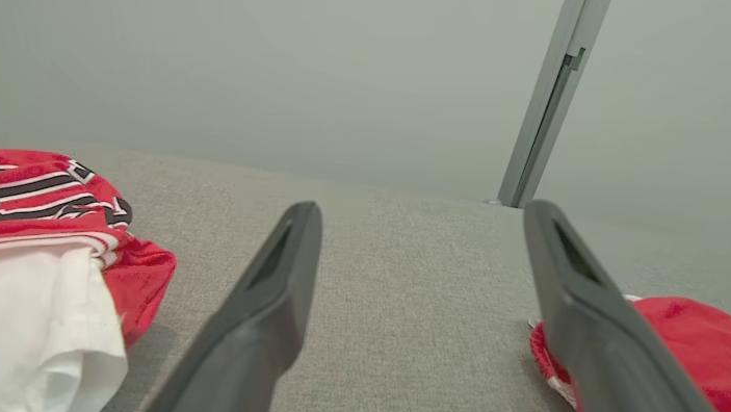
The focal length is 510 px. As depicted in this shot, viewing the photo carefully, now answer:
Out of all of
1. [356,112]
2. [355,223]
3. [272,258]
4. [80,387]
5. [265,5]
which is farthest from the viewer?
[356,112]

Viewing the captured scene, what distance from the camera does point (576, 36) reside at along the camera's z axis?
69.3 cm

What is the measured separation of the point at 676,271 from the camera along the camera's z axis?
1.403ft

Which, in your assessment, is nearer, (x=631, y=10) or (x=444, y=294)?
(x=444, y=294)

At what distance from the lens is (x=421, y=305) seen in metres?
0.321

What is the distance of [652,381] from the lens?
6.2 cm

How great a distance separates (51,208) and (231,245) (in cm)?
10.6

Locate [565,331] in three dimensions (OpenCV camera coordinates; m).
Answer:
(0.032, 0.020, 0.078)

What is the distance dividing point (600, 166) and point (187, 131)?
2.054 ft

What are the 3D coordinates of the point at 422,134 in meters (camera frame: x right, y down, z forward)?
(0.085, -0.105, 0.746)

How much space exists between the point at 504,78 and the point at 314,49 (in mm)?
269

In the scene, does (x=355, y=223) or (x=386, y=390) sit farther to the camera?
(x=355, y=223)

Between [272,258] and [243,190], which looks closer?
[272,258]

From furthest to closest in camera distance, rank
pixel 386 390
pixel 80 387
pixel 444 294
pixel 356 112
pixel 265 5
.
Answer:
pixel 356 112 > pixel 265 5 > pixel 444 294 > pixel 386 390 > pixel 80 387

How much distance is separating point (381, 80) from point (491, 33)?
16.6 cm

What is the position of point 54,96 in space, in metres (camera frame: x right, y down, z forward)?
(-0.398, -0.142, 0.701)

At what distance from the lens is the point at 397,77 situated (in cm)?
70.4

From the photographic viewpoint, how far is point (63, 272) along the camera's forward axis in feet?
0.651

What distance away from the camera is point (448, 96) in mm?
719

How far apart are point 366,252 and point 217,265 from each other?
0.321 ft

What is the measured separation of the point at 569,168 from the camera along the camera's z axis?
0.790 metres

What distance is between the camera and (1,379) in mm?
182

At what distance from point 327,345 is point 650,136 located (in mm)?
702
